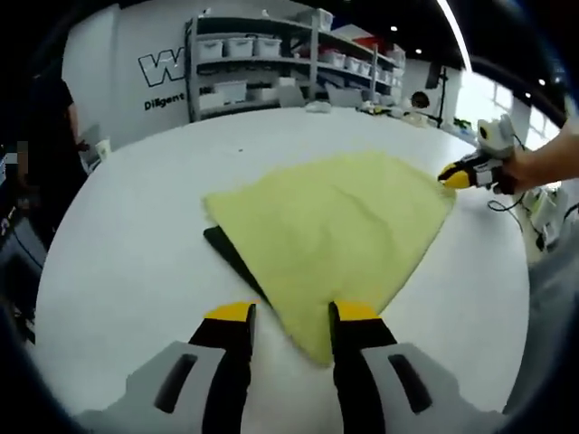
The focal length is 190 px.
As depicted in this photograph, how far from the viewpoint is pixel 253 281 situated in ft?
0.470

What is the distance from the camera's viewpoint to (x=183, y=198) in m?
0.237

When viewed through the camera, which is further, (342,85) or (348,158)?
(342,85)

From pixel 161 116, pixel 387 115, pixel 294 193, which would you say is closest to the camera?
pixel 294 193

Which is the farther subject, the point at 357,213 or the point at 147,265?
the point at 357,213

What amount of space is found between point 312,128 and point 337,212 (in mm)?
429

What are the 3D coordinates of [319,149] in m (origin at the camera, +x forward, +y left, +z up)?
(0.390, -0.057, 0.142)

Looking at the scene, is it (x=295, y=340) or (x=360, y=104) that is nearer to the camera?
(x=295, y=340)

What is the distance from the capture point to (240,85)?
181.2 centimetres

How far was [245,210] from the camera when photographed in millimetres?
210

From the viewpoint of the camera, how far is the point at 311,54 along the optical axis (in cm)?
179.8

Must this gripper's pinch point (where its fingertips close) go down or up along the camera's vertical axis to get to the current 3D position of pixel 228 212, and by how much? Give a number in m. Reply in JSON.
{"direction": "up", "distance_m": 0.054}

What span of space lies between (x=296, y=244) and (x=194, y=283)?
9.7 cm

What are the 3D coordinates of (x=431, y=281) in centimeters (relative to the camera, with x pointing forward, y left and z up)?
(14.0, -13.1, -6.2)

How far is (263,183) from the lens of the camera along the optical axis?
0.859 ft

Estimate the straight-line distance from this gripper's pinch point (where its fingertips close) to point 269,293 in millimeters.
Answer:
18

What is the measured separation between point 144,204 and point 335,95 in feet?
4.883

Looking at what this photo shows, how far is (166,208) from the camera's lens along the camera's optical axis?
219mm

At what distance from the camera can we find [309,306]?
124 mm

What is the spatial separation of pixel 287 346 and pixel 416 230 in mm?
190

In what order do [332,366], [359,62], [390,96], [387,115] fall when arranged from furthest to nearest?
[390,96] > [359,62] > [387,115] > [332,366]

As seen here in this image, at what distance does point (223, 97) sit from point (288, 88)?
2.571 feet

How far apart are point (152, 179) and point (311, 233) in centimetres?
31.8

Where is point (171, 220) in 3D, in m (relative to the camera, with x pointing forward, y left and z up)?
(0.201, 0.149, -0.005)

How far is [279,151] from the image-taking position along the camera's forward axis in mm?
374

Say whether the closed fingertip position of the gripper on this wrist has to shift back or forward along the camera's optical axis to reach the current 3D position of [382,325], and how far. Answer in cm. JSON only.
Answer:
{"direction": "back", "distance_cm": 4.5}

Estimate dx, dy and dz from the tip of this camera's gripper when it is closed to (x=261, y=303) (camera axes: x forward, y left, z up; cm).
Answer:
(0.7, 2.1, -1.4)
